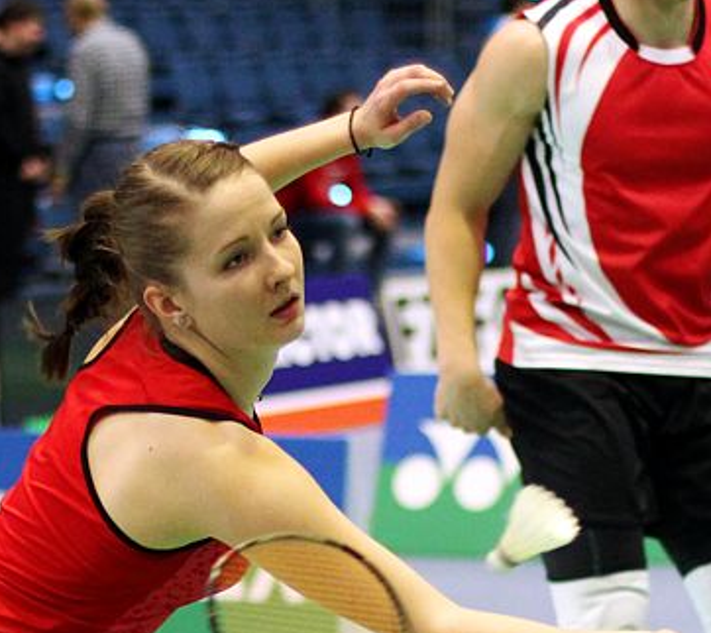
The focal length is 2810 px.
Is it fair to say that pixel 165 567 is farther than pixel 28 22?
No

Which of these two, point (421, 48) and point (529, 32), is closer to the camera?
point (529, 32)

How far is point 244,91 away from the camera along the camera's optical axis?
21.0m

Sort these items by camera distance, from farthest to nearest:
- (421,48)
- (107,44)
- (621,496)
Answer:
(421,48) > (107,44) > (621,496)

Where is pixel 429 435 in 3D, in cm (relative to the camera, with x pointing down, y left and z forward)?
(44, -27, 1033)

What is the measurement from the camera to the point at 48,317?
12.9m

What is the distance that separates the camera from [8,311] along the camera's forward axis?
12147 mm

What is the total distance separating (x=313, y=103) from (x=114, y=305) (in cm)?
1778

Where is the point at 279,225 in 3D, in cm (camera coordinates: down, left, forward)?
(-12, 10, 361)

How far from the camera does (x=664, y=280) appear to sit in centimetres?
517

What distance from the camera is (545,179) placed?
522cm

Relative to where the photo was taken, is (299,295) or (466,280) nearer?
(299,295)

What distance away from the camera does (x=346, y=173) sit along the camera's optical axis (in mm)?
17742

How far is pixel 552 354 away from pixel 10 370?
7.33 meters

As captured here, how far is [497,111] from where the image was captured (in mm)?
5191

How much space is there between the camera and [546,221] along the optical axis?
5219 millimetres

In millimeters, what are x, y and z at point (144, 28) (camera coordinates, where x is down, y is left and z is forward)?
(-2154, 1583, 21176)

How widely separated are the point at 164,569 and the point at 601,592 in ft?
5.47

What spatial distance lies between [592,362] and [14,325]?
740 centimetres

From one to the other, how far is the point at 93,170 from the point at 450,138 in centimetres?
1090

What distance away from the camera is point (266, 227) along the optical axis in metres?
3.55

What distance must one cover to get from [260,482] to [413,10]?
22544 mm

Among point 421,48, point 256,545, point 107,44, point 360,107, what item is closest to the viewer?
point 256,545
